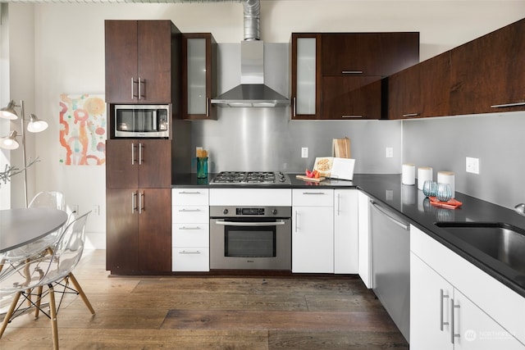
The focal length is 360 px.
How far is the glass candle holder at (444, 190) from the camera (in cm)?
231.4
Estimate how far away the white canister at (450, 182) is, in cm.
252.8
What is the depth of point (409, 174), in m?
3.104
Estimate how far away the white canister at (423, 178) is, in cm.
285.0
